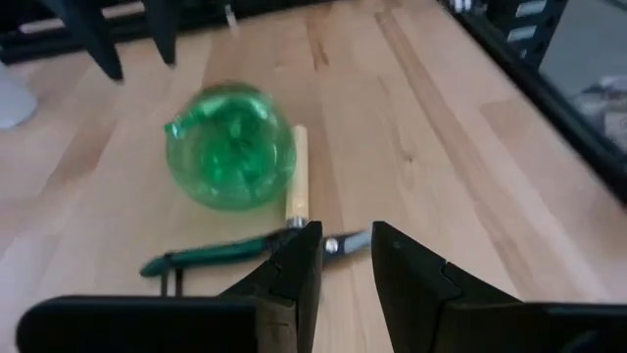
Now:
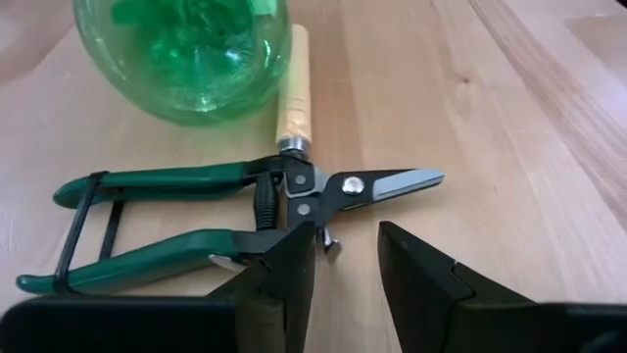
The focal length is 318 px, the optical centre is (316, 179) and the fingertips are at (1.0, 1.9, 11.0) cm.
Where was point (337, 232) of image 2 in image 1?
[328, 278]
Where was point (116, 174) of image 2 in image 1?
[180, 253]
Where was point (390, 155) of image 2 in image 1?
[361, 221]
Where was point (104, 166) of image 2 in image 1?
[168, 246]
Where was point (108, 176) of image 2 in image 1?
[175, 255]
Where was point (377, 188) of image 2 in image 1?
[346, 245]
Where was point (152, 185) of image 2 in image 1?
[205, 260]
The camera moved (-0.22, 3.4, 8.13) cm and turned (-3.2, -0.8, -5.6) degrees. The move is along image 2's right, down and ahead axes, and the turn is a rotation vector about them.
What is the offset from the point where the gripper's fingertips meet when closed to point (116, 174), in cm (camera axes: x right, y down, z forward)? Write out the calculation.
Same point in image 1: (180, 253)
Lens distortion: small
Corrected for the turn = (180, 253) rotated by (3.2, 0.8, 5.6) degrees = (181, 221)
Parallax in x = 181 − 116 = 65 px
Pixels from centre = 181 − 316 = -135 px
Depth = (focal length × move right − pixels from centre × move ahead) / parallax = (318 × (-0.22) − (-135) × 8.13) / 65 = (-69.96 − (-1097.55)) / 65 = 1027.59 / 65 = 15.8 cm
Right of the camera ≈ -10.1 cm
Down from the camera ≈ -0.3 cm
Offset = (right, down, depth) − fingertips = (-10.1, -0.3, 15.8) − (1.0, 1.9, 11.0) = (-11.1, -2.2, 4.8) cm
If I closed now, would that point be between the fingertips? no
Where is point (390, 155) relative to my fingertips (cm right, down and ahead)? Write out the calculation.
Same point in image 1: (361, 221)
Lens distortion: small
Corrected for the turn = (361, 221) rotated by (3.2, 0.8, 5.6) degrees = (362, 208)
Parallax in y = 208 − 155 = 53 px
Pixels from centre = 208 − 179 = 29 px
Depth = (focal length × move down − pixels from centre × move ahead) / parallax = (318 × 3.4 − 29 × 8.13) / 53 = (1081.2 − 235.77) / 53 = 845.43 / 53 = 16.0 cm
Right of the camera = (x − centre x) × depth / focal length = (390 − 316) × 16.0 / 318 = 3.7 cm
Down from the camera = (y − centre y) × depth / focal length = (155 − 179) × 16.0 / 318 = -1.2 cm
Offset = (right, down, depth) − fingertips = (3.7, -1.2, 16.0) − (1.0, 1.9, 11.0) = (2.7, -3.1, 5.0) cm
If I closed now, would that point be between the fingertips? no
